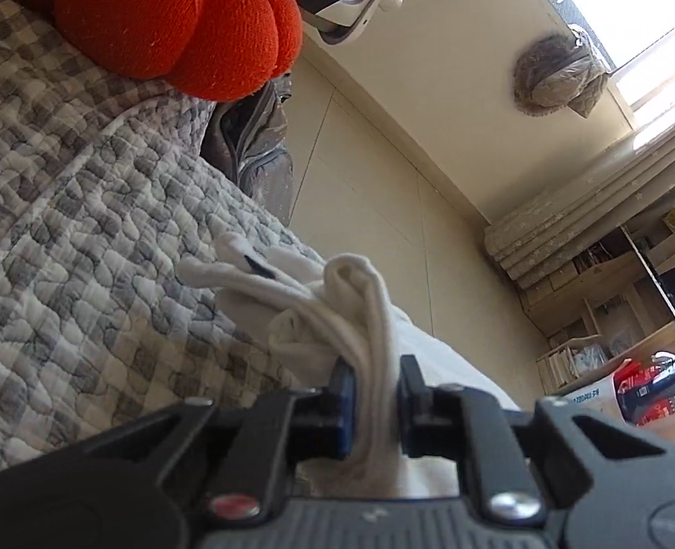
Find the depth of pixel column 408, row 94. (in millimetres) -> About 2177 millimetres
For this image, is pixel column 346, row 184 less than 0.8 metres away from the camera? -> No
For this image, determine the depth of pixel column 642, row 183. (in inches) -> About 78.5 inches
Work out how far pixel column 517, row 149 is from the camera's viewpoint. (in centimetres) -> About 226.8 centimetres
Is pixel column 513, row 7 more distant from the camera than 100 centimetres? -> Yes
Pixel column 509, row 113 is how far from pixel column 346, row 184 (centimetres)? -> About 106.0 centimetres
